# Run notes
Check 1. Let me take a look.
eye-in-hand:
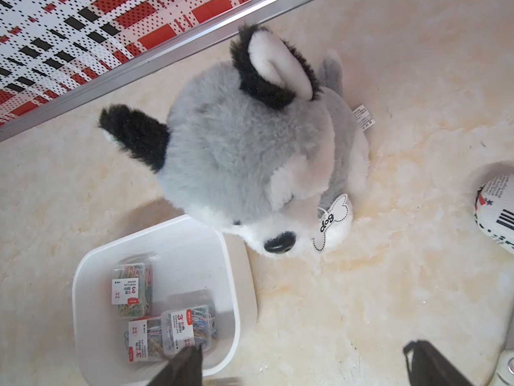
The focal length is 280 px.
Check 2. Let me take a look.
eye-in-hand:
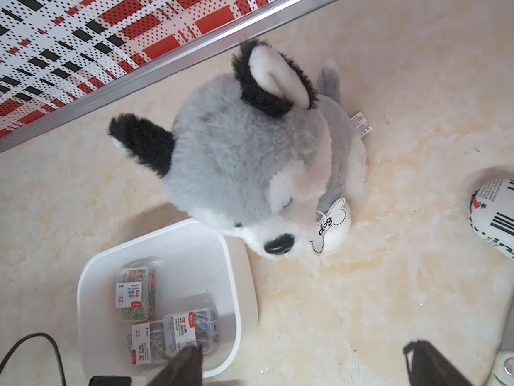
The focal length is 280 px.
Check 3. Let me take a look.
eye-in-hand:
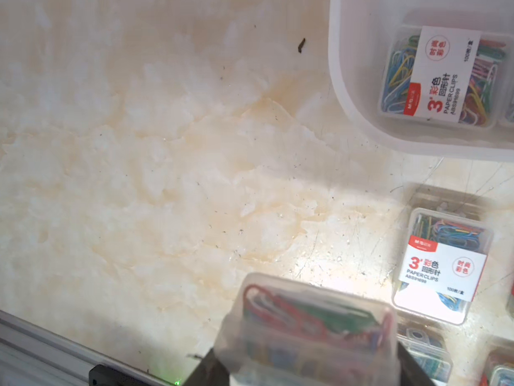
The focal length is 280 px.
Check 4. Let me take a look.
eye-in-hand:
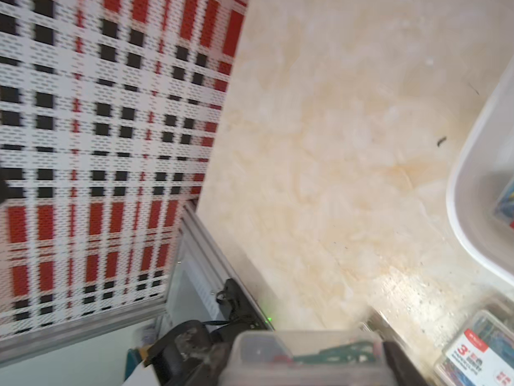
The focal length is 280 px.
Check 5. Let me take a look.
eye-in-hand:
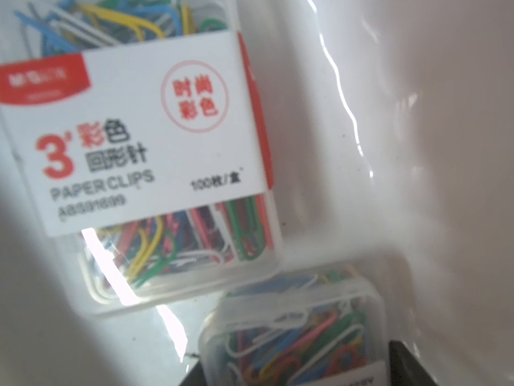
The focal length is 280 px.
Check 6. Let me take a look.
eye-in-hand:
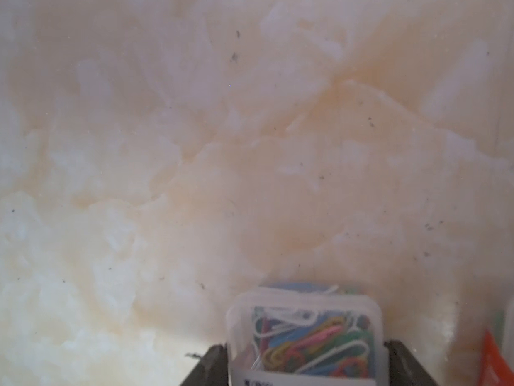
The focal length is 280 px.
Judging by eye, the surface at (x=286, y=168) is 4.2 inches from the camera.
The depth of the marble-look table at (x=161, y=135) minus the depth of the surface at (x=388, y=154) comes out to 1.4 inches.
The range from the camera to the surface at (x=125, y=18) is 5.1 inches.
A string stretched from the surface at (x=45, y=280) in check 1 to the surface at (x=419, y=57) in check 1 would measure 26.6 inches.
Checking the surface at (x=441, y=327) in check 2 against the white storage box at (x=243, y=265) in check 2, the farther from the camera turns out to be the white storage box at (x=243, y=265) in check 2.
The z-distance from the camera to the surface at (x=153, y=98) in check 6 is 5.0 inches.
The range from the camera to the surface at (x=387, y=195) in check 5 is 3.5 inches.
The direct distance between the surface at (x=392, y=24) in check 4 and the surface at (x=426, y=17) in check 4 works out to 1.4 inches.
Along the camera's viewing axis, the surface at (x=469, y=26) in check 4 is 8.6 inches out.
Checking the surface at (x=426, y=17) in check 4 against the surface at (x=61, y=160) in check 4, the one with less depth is the surface at (x=426, y=17) in check 4.
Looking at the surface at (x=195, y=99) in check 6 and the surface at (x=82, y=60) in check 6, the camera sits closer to the surface at (x=195, y=99) in check 6.
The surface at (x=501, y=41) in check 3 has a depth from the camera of 5.6 inches.
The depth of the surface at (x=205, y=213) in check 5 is 2.8 inches.
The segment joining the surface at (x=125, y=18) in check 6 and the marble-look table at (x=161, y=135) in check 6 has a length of 1.8 inches.
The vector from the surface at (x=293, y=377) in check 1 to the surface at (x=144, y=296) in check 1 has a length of 9.2 inches.
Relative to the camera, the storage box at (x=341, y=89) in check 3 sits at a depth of 5.7 inches.
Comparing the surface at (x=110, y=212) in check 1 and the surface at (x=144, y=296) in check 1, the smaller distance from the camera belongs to the surface at (x=144, y=296) in check 1.
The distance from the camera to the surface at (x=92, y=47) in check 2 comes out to 21.6 inches.
